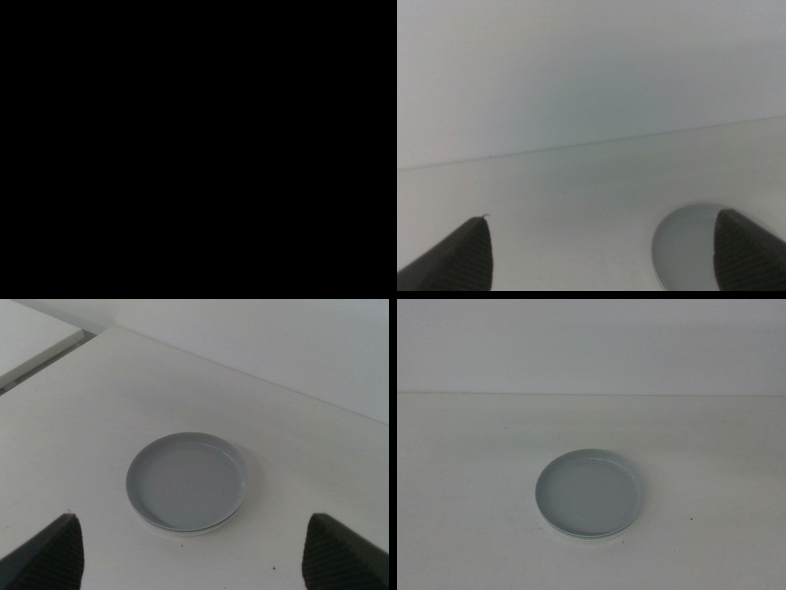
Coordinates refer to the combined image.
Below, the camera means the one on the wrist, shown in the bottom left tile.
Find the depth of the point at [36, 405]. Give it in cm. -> 70.5
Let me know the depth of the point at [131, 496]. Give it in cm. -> 52.8
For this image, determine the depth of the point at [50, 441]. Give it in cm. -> 63.9
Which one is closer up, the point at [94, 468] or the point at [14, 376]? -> point at [94, 468]
